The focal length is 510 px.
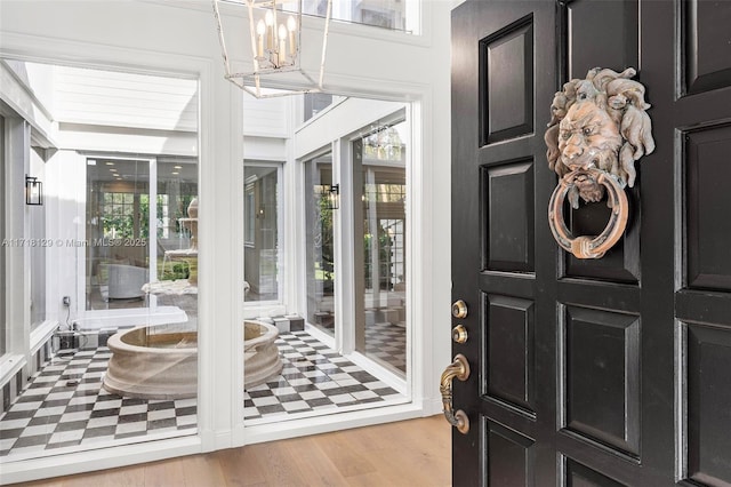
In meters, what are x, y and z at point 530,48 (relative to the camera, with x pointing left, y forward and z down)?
(-0.40, 1.22, -0.47)

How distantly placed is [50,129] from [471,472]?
318 cm

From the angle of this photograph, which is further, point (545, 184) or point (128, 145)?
point (128, 145)

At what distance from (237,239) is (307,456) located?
1391 millimetres

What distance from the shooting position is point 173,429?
125 inches

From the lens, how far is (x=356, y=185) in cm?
448

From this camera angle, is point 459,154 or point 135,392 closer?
point 459,154

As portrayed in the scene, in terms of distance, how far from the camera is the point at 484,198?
1396mm

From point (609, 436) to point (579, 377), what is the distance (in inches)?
5.0

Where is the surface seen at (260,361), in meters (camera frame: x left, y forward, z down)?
(0.75, 3.64, 0.85)

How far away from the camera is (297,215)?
4.15 meters

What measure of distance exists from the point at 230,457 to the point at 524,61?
274cm

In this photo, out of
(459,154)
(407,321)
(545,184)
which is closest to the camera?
(545,184)

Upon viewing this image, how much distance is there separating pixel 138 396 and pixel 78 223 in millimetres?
1165

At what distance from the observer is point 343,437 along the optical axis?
3.33 metres

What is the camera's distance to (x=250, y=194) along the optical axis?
11.6ft

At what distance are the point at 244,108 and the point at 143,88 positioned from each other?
71cm

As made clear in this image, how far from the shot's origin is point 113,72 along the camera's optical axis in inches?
120

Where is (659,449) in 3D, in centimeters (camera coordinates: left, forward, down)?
(-55, 94, 38)

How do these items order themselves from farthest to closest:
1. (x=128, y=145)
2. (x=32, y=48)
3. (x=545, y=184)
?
(x=128, y=145), (x=32, y=48), (x=545, y=184)

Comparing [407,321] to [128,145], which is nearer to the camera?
[128,145]

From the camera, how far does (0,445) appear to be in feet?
9.41

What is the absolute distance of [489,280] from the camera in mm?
1374
